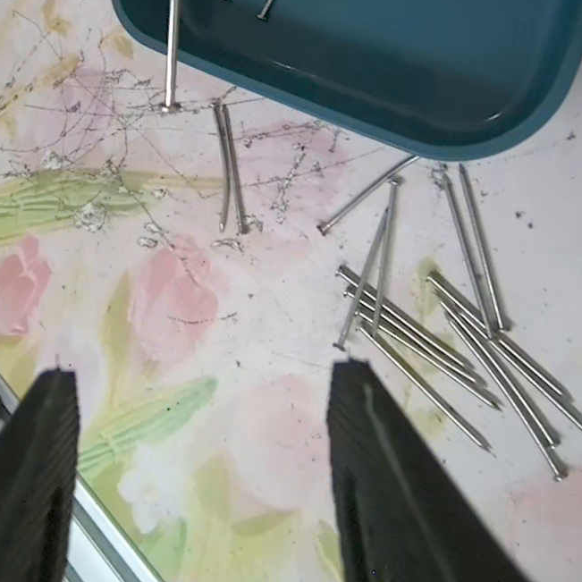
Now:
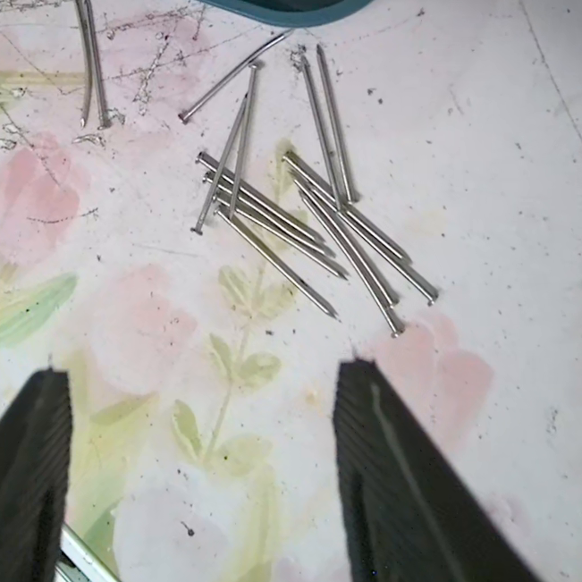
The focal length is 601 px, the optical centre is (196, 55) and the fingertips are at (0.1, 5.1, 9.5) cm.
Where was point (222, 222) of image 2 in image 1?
[365, 339]
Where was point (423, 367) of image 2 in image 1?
out of view
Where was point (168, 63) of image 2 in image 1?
[305, 174]
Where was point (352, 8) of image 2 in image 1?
[506, 141]
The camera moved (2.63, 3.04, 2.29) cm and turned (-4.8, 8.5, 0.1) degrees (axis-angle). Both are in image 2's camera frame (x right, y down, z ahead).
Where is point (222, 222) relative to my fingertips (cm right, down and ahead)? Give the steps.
Match in image 1: (365, 339)
Lens distortion: small, but non-square pixels can throw off triangulation
Depth by eye ≈ 31.5 cm
Right of the camera ≈ 1.3 cm
Down from the camera ≈ 8.2 cm
From the fingertips = (right, down, depth) − fingertips = (1.3, 8.2, 31.5) − (0.1, 5.1, 9.5) = (1.2, 3.1, 22.0) cm
Between the fingers? no
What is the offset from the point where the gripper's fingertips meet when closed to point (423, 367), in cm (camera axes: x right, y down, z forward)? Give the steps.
Match in image 1: out of view, so can't triangulate
Depth by eye ≈ 27.6 cm
Right of the camera ≈ 10.4 cm
Down from the camera ≈ 13.4 cm
From the fingertips = (right, down, depth) − fingertips = (10.4, 13.4, 27.6) − (0.1, 5.1, 9.5) = (10.3, 8.3, 18.1) cm
Between the fingers? no
